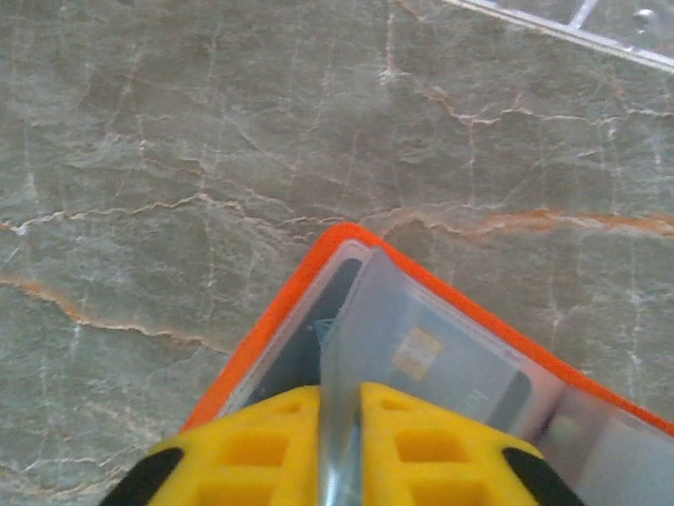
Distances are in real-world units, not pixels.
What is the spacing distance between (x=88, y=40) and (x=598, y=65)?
0.147 m

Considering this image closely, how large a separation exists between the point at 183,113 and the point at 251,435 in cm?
8.8

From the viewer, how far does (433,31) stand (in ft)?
0.387

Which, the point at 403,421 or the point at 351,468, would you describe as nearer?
the point at 403,421

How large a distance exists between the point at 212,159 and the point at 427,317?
71 millimetres

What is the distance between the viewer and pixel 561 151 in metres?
0.112

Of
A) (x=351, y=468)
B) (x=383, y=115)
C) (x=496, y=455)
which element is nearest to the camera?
(x=496, y=455)

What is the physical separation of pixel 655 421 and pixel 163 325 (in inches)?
4.90

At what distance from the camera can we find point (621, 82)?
0.115 m

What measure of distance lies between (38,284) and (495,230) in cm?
12.1

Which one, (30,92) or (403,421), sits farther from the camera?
(30,92)

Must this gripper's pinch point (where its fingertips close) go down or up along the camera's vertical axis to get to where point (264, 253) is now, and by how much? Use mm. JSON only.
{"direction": "up", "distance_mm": 34}

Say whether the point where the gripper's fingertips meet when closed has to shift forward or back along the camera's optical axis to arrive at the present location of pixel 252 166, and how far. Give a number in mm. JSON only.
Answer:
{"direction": "forward", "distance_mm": 19}

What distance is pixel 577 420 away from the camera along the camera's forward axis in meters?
0.098

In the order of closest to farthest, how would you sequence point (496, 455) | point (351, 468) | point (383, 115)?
1. point (496, 455)
2. point (351, 468)
3. point (383, 115)

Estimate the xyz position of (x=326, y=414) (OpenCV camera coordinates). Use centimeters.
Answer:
(-0.3, 3.9, 9.8)

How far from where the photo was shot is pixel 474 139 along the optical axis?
112 millimetres

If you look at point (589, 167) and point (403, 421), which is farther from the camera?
point (589, 167)

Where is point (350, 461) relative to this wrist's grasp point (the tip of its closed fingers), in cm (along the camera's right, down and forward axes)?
(0.2, 1.3, 0.0)

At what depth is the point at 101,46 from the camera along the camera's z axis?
119 millimetres

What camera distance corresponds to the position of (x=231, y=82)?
116 millimetres

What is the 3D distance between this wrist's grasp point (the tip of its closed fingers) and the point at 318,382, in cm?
1.1

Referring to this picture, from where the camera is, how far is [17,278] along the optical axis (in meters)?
0.108

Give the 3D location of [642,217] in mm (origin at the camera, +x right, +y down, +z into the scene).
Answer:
(80, -8, 108)

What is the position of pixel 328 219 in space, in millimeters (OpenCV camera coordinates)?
(-4, -8, 109)

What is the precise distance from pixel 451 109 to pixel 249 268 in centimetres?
7.0

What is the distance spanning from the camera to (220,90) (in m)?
0.116
